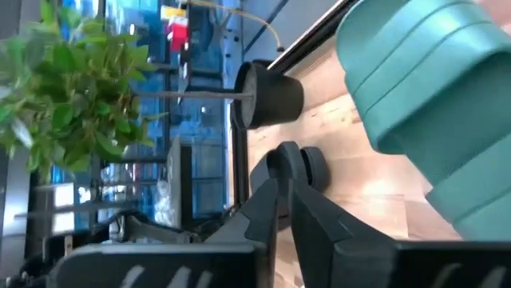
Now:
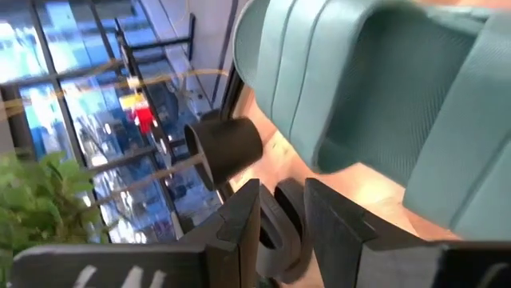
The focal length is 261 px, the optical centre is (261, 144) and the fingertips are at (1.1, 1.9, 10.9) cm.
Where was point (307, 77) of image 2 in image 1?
[413, 75]
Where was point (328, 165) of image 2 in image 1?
[384, 146]
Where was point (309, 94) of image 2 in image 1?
[407, 88]
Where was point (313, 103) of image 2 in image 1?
[406, 96]
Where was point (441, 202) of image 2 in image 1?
[460, 202]
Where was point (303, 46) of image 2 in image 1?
[424, 50]
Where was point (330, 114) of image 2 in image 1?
[418, 108]
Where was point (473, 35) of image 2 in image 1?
out of view
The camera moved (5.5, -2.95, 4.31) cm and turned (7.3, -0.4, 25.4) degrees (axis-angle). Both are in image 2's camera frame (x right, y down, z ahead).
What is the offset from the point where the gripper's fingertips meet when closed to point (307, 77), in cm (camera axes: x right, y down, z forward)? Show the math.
Match in image 1: (413, 75)
Lens distortion: small
With the camera's turn undone = (413, 75) rotated by (-7.3, 0.4, -25.4) degrees = (374, 52)
Disparity in x = 374 - 307 = 67 px
Pixels from centre = 374 - 261 = 113 px
Depth = (focal length × move right - pixels from centre × move ahead) / disparity = (261 × 5.5 - 113 × 4.31) / 67 = (1435.5 - 487.03) / 67 = 948.47 / 67 = 14.2 cm
Right of the camera = (x - centre x) × depth / focal length = (307 - 261) × 14.2 / 261 = 2.5 cm
Down from the camera = (y - centre y) × depth / focal length = (77 - 144) × 14.2 / 261 = -3.6 cm
Offset = (right, down, depth) - fingertips = (2.5, -3.6, 14.2) - (1.1, 1.9, 10.9) = (1.4, -5.5, 3.3) cm
Between the fingers? no
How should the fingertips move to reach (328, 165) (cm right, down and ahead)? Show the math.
Match in image 1: (384, 146)
Lens distortion: small
With the camera's turn undone = (384, 146) rotated by (-7.3, 0.4, -25.4) degrees = (382, 125)
Disparity in x = 382 - 328 = 54 px
Pixels from centre = 382 - 261 = 121 px
Depth = (focal length × move right - pixels from centre × move ahead) / disparity = (261 × 5.5 - 121 × 4.31) / 54 = (1435.5 - 521.51) / 54 = 913.99 / 54 = 16.9 cm
Right of the camera = (x - centre x) × depth / focal length = (328 - 261) × 16.9 / 261 = 4.3 cm
Down from the camera = (y - centre y) × depth / focal length = (165 - 144) × 16.9 / 261 = 1.4 cm
Offset = (right, down, depth) - fingertips = (4.3, 1.4, 16.9) - (1.1, 1.9, 10.9) = (3.2, -0.5, 6.0) cm
Between the fingers? no
